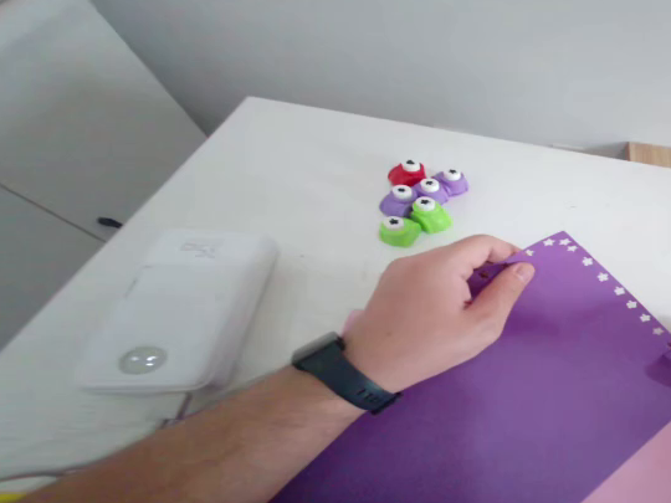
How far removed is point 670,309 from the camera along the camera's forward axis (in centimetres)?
25.0

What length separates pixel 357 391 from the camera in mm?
208

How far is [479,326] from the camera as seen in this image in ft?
0.695

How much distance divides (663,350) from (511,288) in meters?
0.136

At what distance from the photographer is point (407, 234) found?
0.346m

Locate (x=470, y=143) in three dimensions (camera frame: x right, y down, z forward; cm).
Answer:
(13.4, -16.2, 44.6)

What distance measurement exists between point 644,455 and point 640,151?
89.5 centimetres

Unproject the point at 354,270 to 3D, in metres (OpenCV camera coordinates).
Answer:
(0.012, 0.019, 0.351)

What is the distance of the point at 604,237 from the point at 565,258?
13.3 centimetres

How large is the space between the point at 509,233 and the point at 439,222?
2.55 inches

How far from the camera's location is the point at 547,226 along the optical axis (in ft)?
1.135

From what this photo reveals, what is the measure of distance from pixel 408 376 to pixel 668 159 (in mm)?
942

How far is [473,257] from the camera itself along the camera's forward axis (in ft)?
0.739

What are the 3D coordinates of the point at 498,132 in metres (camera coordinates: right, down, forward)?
(0.340, -0.379, 0.911)

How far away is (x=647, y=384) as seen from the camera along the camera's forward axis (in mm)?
213

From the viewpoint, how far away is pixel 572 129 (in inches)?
32.72

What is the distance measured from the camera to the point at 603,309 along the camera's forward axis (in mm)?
225

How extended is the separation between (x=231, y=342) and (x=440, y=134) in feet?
1.100
